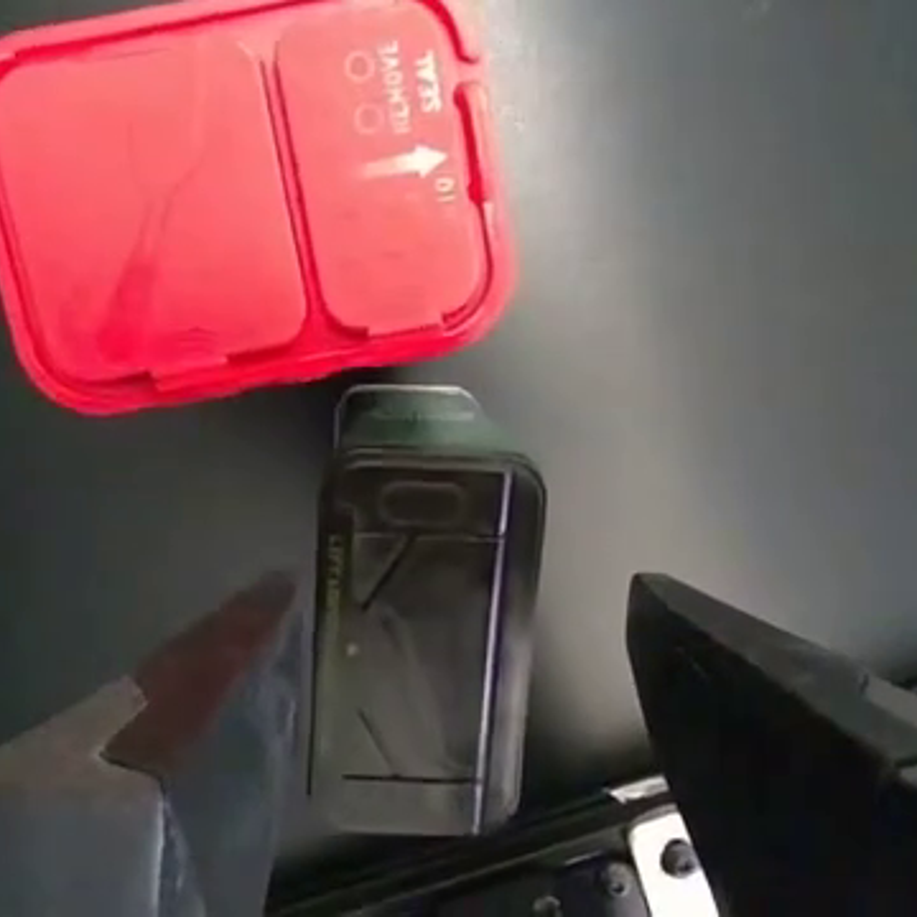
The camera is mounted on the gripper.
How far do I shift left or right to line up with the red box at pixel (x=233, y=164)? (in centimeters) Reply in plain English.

Seen from the wrist camera, the red box at pixel (x=233, y=164) is offset from the fingertips by 2.9 centimeters left.

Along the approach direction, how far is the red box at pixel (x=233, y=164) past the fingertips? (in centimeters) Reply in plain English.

Looking down the gripper's axis, the fingertips are behind the red box at pixel (x=233, y=164) by 0.8 centimeters.

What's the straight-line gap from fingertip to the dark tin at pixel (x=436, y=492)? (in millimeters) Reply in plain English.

Straight-line range from the fingertips to the dark tin at pixel (x=436, y=492): 15 millimeters.

